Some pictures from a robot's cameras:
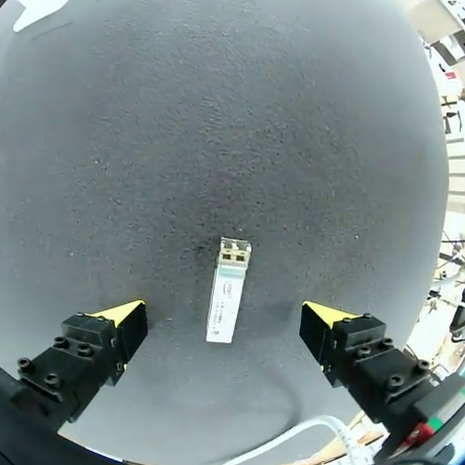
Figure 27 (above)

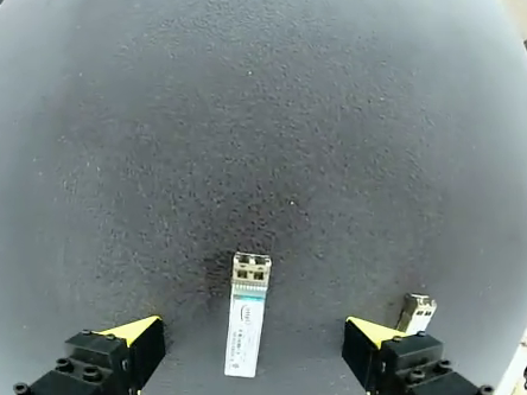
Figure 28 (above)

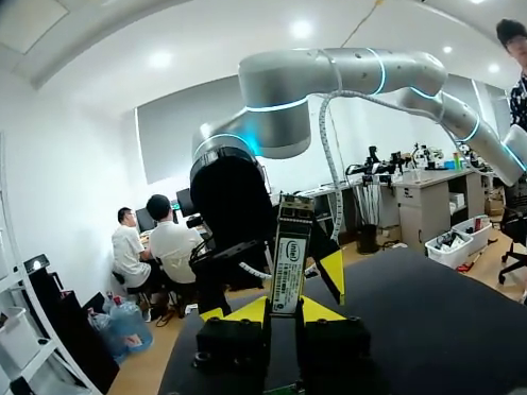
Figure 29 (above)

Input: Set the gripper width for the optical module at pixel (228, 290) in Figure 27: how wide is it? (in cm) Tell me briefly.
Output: Approximately 1.4 cm.
